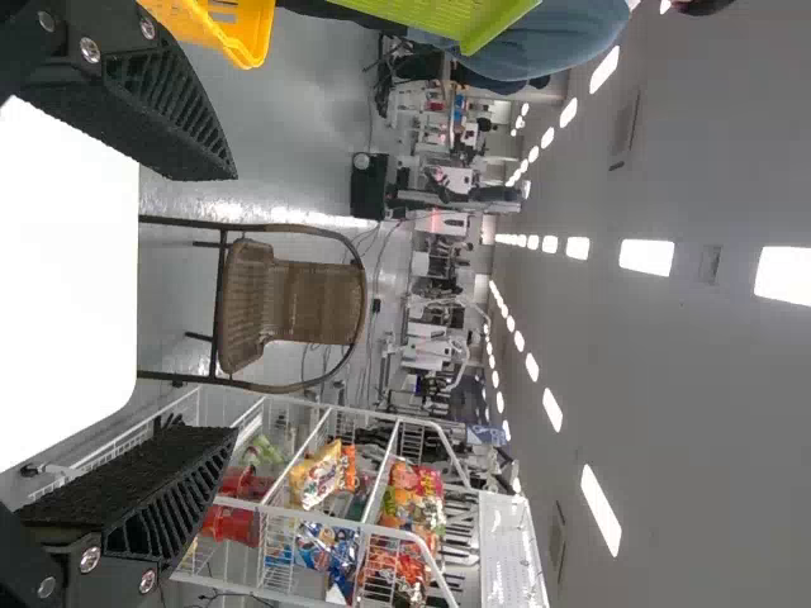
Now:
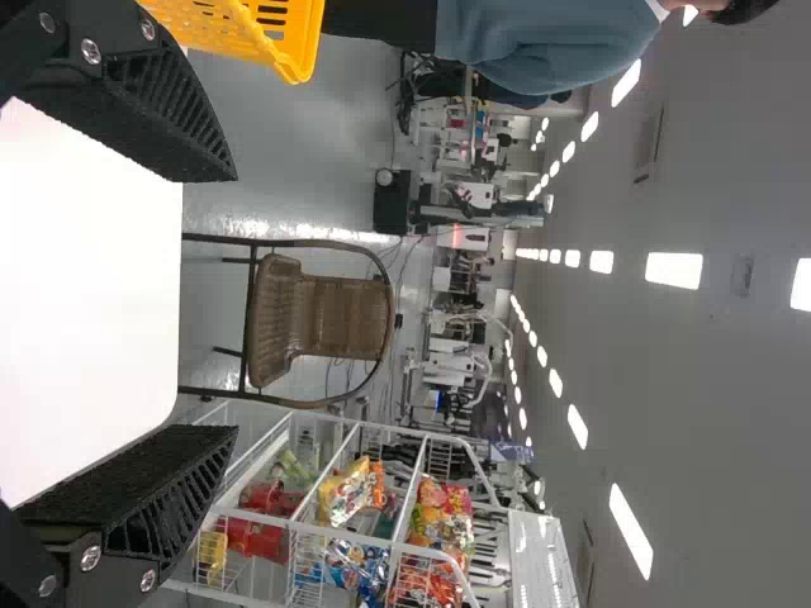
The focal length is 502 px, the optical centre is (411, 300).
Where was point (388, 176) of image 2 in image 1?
[365, 160]
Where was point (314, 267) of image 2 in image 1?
[288, 252]
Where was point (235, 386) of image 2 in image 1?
[206, 372]
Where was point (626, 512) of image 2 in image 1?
[597, 491]
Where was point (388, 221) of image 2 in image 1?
[365, 205]
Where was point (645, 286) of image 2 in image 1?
[619, 273]
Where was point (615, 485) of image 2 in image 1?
[587, 466]
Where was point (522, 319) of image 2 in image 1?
[501, 305]
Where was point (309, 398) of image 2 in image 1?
[283, 383]
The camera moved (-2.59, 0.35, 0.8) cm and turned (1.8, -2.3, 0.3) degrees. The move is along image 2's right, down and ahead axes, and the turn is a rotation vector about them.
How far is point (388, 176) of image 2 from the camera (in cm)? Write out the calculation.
Same point in image 1: (365, 160)
Lens distortion: small
With the camera's turn undone = (365, 160) rotated by (-1.8, 2.3, -0.3) degrees = (385, 177)
Parallax in x = 385 - 388 = -3 px, too small to triangulate
Estimated depth ≈ 449.6 cm
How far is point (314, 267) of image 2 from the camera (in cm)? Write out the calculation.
Same point in image 1: (288, 252)
Lens distortion: small
With the camera's turn undone = (288, 252) rotated by (-1.8, 2.3, -0.3) degrees = (309, 269)
Parallax in x = 309 - 314 = -5 px, too small to triangulate
Estimated depth ≈ 324.6 cm
